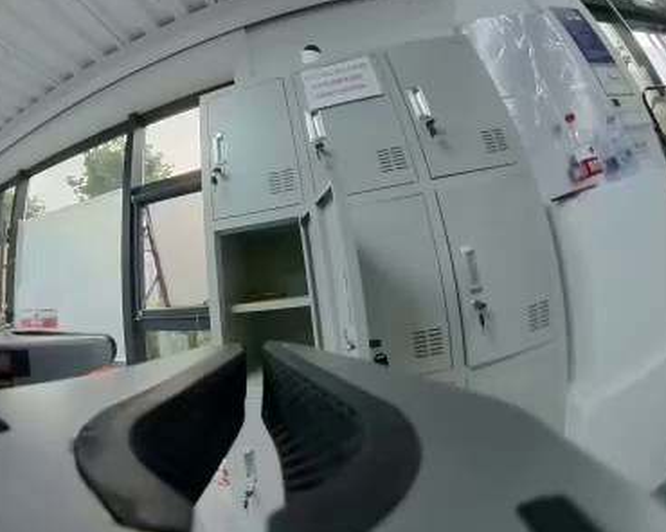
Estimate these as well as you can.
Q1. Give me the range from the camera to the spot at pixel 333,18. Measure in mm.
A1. 1195 mm.

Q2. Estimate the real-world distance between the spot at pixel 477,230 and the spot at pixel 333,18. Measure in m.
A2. 1.437 m.

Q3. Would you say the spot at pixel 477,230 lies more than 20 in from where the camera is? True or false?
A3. True.

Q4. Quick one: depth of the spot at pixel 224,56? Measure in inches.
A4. 51.2 in.

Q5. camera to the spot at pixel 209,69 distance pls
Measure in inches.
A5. 53.4 in.

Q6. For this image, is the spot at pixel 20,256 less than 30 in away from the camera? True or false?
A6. False.

